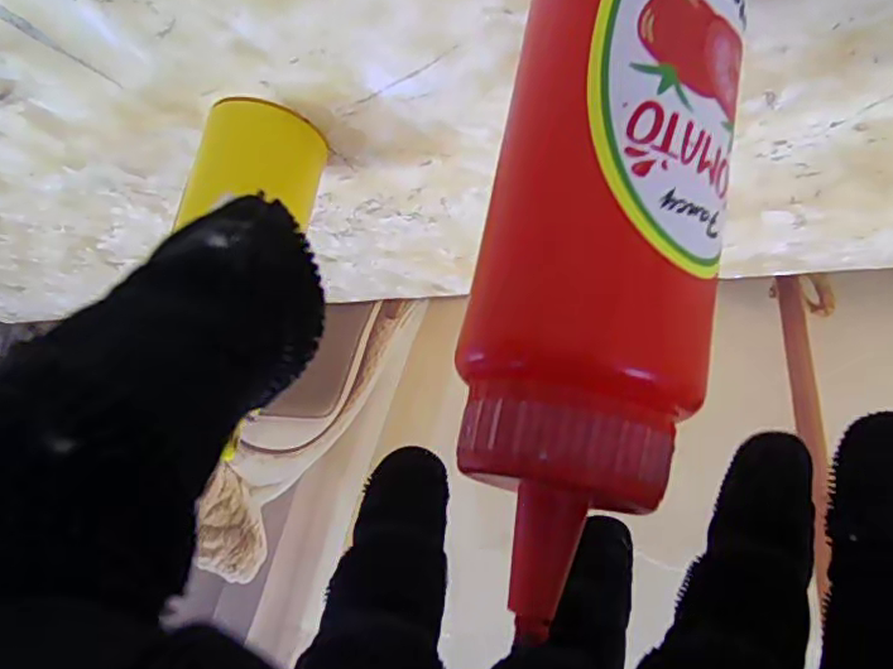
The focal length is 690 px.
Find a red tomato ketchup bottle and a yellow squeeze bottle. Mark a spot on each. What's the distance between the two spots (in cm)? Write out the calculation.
Red tomato ketchup bottle: pixel (604, 191), depth ≈ 11.5 cm
Yellow squeeze bottle: pixel (250, 154), depth ≈ 25.7 cm
Gap in the image plane ≈ 12.1 cm
Depth gap = 25.7 - 11.5 = 14.2 cm
Total distance = √(gap in the image plane² + depth gap²) = √(12.1² + 14.2²) = 18.7 cm
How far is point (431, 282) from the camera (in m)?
0.421
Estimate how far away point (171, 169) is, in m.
0.326
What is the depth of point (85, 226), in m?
0.424
